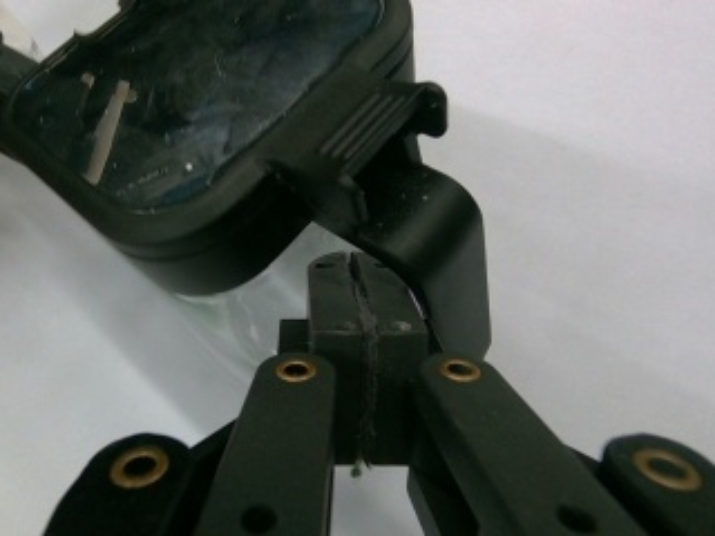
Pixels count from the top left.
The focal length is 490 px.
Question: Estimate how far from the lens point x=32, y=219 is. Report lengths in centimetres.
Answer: 20.6

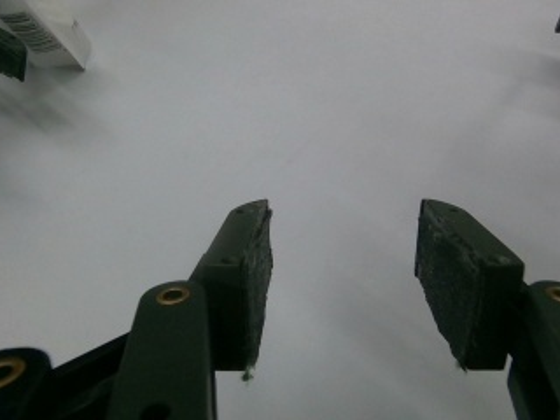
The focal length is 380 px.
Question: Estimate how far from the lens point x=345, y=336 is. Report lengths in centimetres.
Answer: 14.3

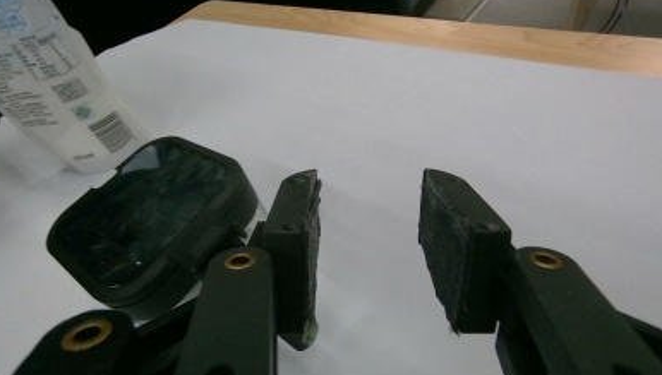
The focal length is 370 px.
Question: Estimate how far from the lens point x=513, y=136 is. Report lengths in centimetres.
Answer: 24.8

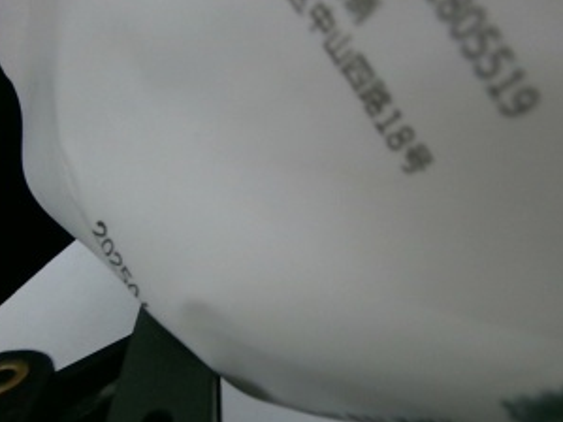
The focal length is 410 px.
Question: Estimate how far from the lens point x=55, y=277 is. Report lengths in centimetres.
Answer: 37.3

